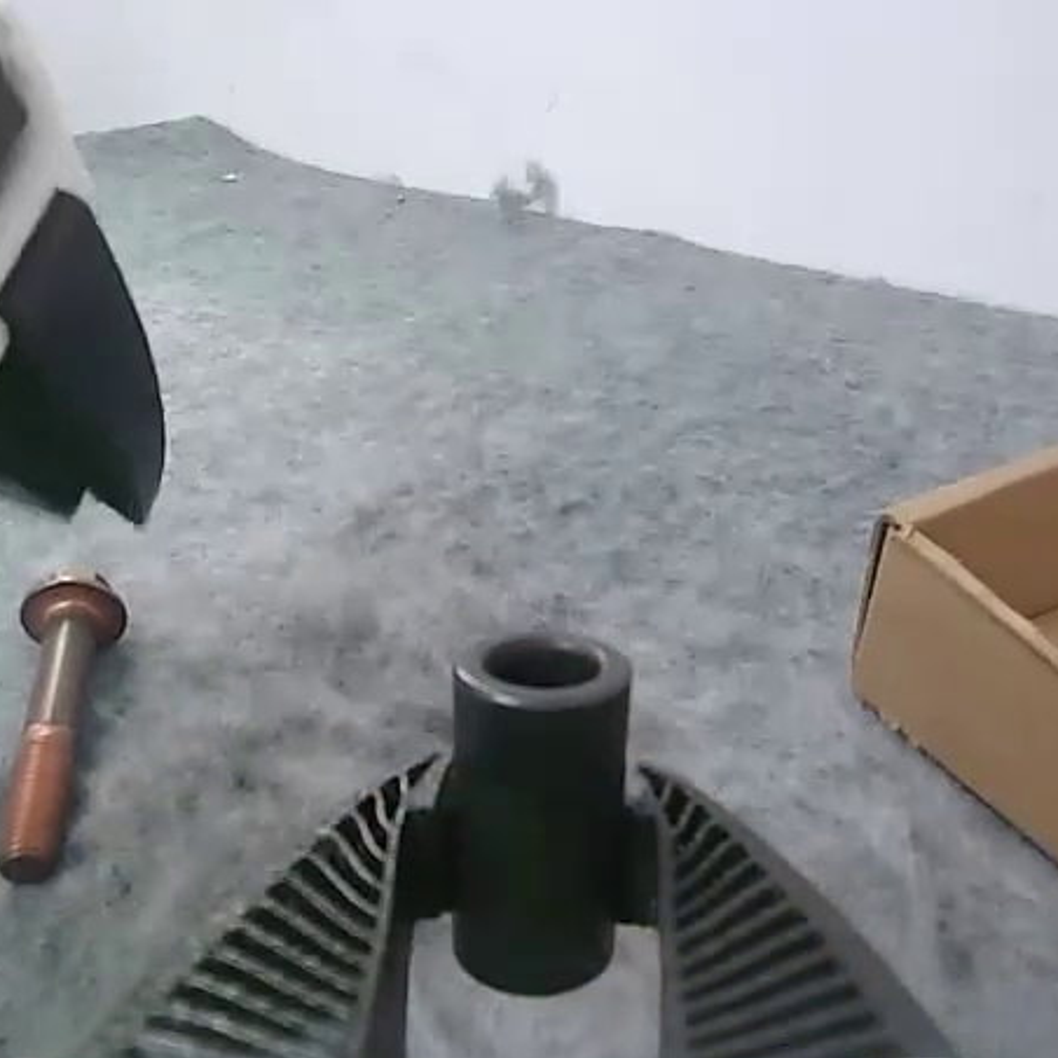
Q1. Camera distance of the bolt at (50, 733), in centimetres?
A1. Around 19.1 centimetres.

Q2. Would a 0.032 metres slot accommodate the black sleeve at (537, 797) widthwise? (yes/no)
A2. Yes

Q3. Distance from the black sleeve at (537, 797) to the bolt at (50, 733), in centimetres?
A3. Around 12.4 centimetres.

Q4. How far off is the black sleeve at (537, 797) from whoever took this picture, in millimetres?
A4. 110 millimetres from the camera.

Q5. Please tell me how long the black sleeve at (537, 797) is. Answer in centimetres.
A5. It comes to about 4.0 centimetres.

